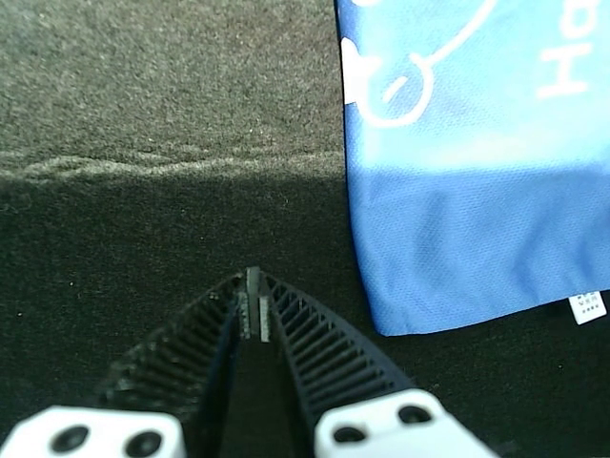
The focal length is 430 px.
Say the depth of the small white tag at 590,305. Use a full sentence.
The camera is separated from the small white tag at 590,305 by 8.5 inches.
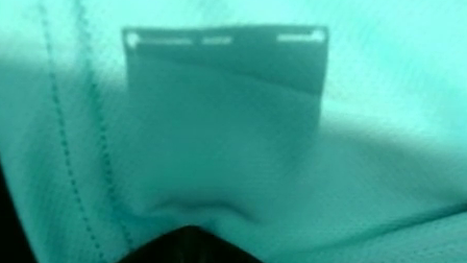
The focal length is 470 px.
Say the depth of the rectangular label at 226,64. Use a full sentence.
The camera is separated from the rectangular label at 226,64 by 4.2 inches.
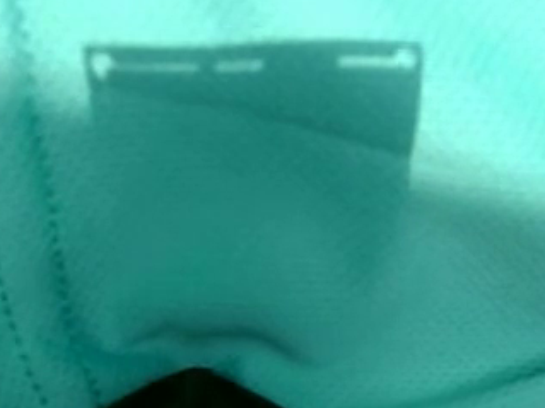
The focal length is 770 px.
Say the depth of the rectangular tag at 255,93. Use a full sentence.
The camera is separated from the rectangular tag at 255,93 by 4.2 inches.
